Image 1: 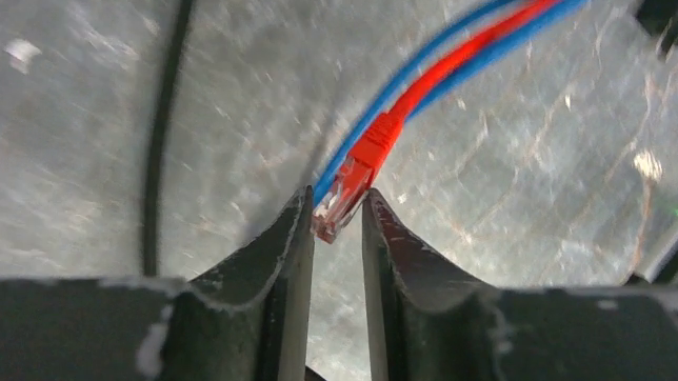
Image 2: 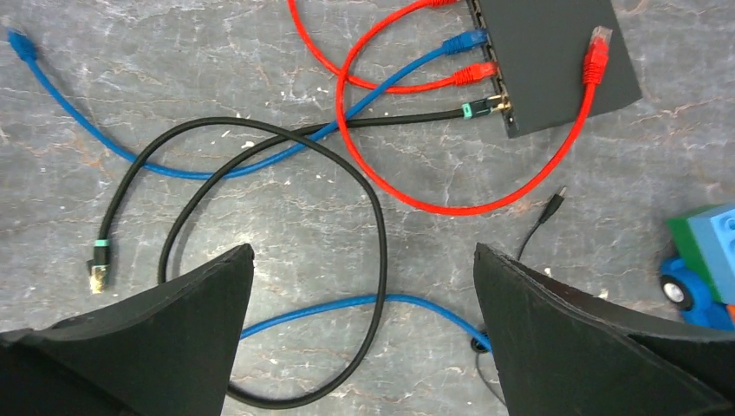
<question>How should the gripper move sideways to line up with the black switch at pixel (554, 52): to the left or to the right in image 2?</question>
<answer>Right</answer>
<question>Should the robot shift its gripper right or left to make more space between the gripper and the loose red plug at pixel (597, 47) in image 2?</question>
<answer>Left</answer>
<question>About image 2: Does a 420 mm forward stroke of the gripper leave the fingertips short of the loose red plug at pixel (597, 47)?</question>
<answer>No</answer>
